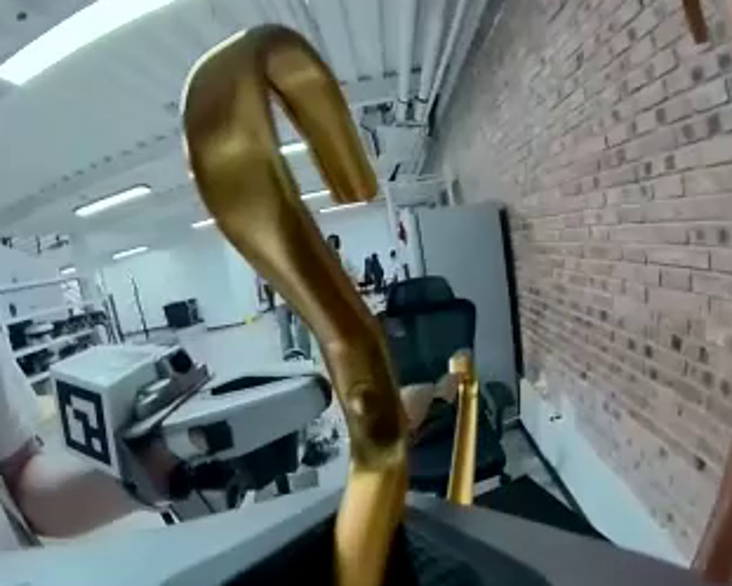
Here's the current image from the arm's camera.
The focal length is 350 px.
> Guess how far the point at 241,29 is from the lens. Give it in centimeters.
193.9 centimeters.
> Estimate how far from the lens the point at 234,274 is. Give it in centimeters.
418.7 centimeters.
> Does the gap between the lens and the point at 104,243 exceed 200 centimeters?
Yes.
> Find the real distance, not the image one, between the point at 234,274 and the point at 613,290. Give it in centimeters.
397.3 centimeters.
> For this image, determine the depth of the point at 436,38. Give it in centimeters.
178.9 centimeters.
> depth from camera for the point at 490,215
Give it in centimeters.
196.6 centimeters.
